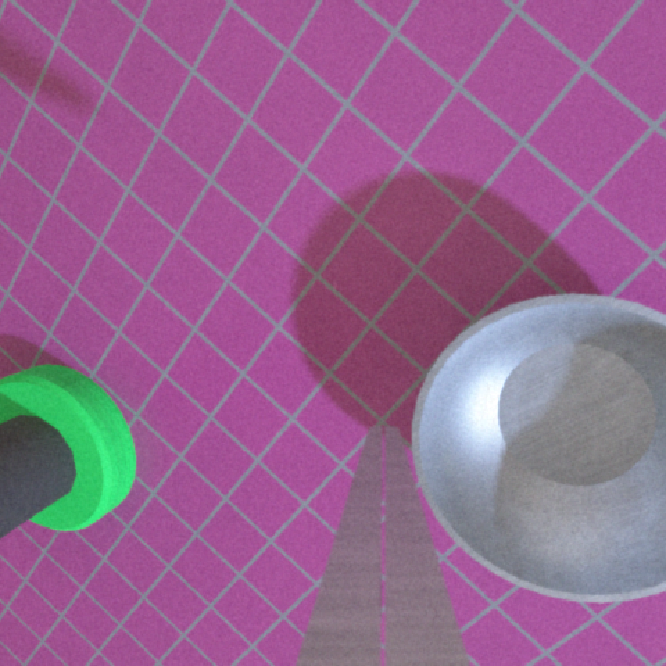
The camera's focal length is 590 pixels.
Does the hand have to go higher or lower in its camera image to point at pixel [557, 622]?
Down.

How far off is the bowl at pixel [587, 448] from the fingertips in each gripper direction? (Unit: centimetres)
Right: 8.2 cm / down: 5.9 cm / forward: 6.3 cm.

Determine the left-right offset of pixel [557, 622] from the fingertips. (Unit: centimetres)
Right: 7.7 cm.

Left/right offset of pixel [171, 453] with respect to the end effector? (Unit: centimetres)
Left: 11.2 cm.

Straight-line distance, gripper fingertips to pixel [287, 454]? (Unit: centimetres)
14.6 cm.

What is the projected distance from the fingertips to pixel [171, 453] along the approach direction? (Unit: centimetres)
11.9 cm.

